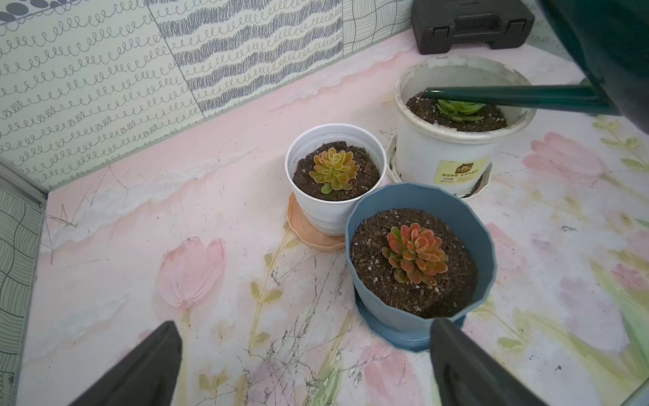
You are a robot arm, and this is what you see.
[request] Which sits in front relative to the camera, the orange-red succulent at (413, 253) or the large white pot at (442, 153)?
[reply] orange-red succulent
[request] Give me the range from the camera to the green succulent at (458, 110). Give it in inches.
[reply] 14.5
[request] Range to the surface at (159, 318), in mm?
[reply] 370
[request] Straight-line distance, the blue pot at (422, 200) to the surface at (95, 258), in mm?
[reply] 524
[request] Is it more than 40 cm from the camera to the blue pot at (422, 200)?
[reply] nope
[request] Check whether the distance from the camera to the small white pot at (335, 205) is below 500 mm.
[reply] yep
